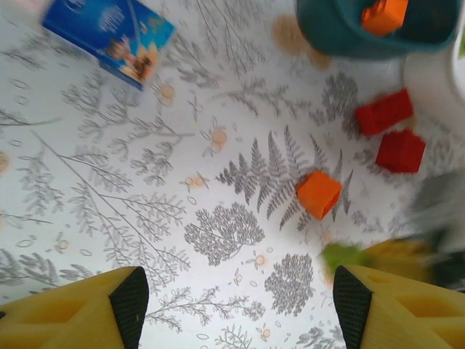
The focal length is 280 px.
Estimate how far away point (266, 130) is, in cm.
27.1
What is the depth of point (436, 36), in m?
0.289
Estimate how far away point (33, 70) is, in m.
0.200
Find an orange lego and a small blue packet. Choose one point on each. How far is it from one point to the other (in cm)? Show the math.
Orange lego: pixel (318, 194), depth ≈ 26.5 cm
Small blue packet: pixel (110, 33), depth ≈ 19.4 cm
Difference in the image plane ≈ 20.2 cm
Depth difference = 26.5 - 19.4 = 7.1 cm
Distance = sqrt(difference in the image plane^2 + depth difference^2) = sqrt(20.2^2 + 7.1^2) = 21.4 cm
